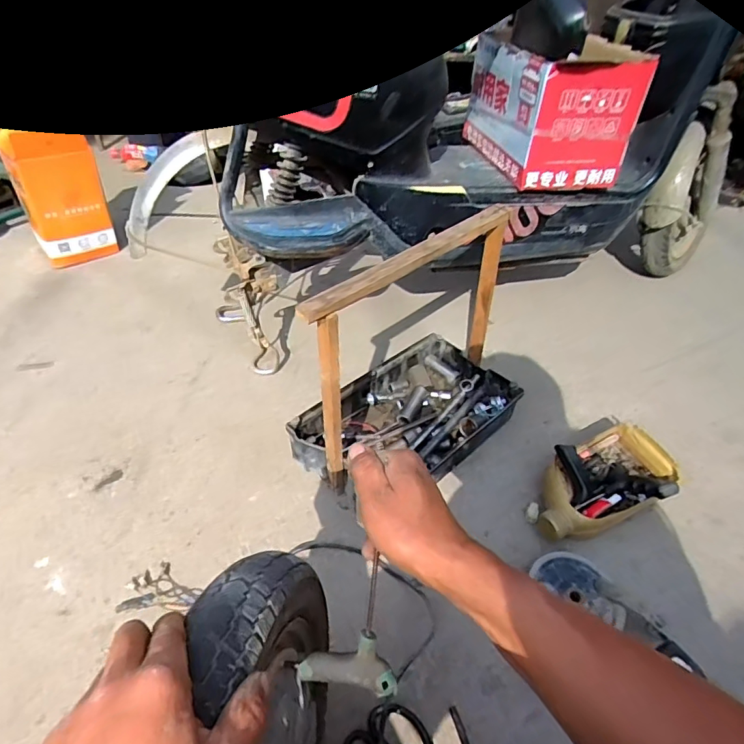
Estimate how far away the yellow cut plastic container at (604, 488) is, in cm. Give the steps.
Opposite edges: (529, 518), (664, 449)
Real size ≈ 23.7 cm
Size in the image = √((664 - 529)² + (518 - 449)²) = 152 px
Focal length ≈ 500 px
Depth = focal length · real size / size in the image = 500 · 23.7 / 152 = 78.0 cm
